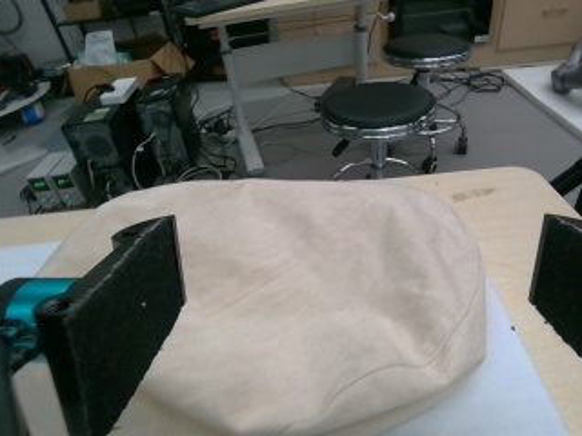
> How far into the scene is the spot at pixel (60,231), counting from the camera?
~38.6 centimeters
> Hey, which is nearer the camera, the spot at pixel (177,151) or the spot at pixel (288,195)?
the spot at pixel (288,195)
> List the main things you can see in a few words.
Beige fabric item, table, gripper fingers, stools, cardboard box, cables
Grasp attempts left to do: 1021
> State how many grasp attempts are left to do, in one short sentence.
There are 1021 grasp attempts left to do.
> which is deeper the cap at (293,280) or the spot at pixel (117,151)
the spot at pixel (117,151)
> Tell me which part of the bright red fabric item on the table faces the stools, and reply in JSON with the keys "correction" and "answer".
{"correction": "The fabric item on the table is beige, not bright red.", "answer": "Its far edge faces the stools."}
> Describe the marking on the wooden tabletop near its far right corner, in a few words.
A darker brownish smudge
